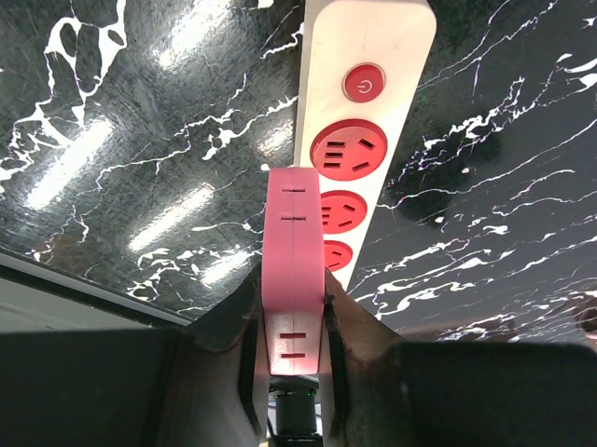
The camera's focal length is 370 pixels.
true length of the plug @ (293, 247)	7.0 cm.
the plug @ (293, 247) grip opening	1.7 cm.
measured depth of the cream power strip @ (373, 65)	14.0 cm.
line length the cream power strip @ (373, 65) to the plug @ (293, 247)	8.3 cm.
